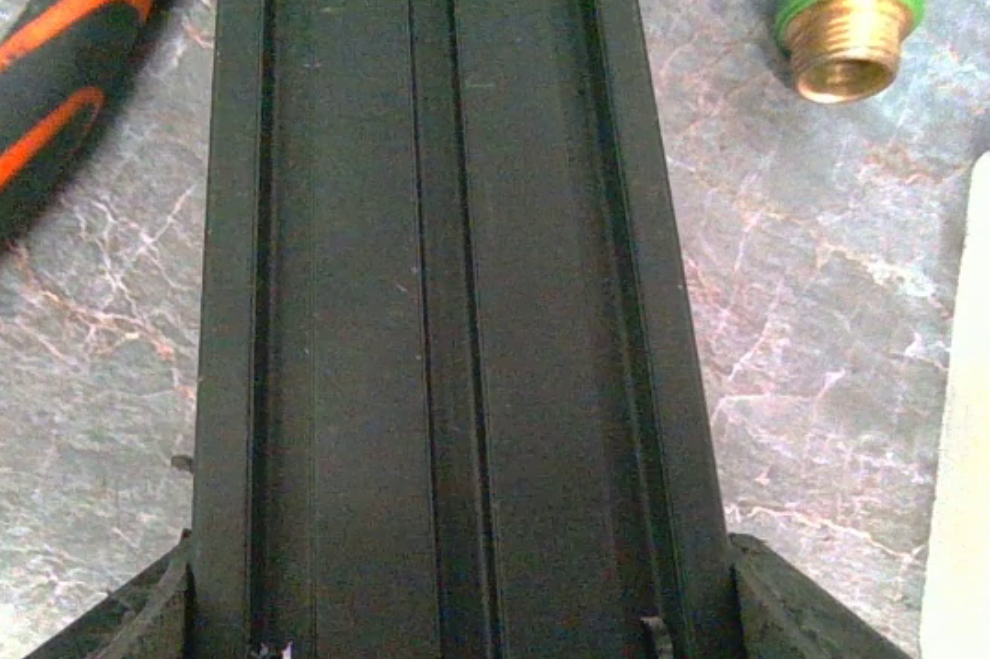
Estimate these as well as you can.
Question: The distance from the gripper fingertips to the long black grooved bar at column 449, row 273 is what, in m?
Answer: 0.045

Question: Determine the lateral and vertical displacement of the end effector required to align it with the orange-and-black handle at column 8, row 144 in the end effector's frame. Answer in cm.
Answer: 7.5 left; 5.3 up

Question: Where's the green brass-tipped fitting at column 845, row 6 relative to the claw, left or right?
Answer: right

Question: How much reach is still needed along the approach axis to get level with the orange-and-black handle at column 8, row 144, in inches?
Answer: 1.7

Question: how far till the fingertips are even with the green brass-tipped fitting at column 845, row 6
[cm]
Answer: 8.6

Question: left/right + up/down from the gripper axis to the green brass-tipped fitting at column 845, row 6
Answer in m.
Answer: 0.071 right; 0.073 up

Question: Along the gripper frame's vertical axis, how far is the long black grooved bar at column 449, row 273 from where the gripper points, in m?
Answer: 0.039 up

